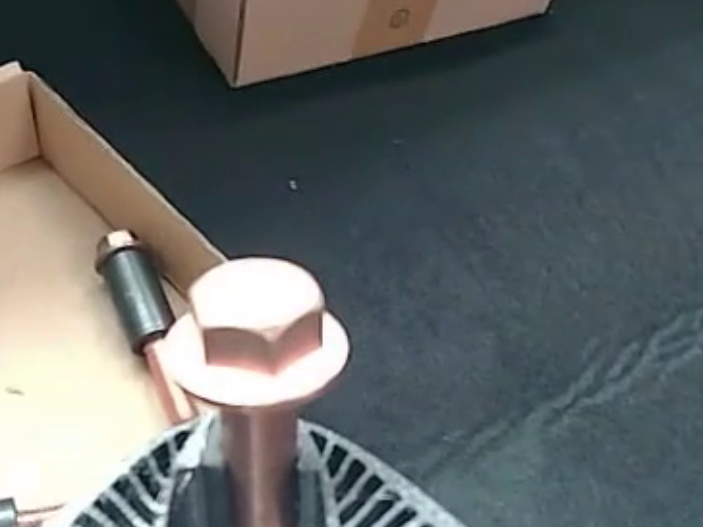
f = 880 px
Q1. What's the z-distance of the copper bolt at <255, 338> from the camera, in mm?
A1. The depth is 101 mm.

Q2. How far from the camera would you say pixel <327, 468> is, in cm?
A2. Roughly 11.6 cm.

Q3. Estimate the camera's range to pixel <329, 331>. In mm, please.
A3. That's 111 mm.

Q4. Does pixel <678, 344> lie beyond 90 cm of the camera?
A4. no

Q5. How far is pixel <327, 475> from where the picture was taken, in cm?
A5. It's about 11.4 cm away.

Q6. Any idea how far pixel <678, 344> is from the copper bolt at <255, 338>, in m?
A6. Around 0.307 m, point to point.

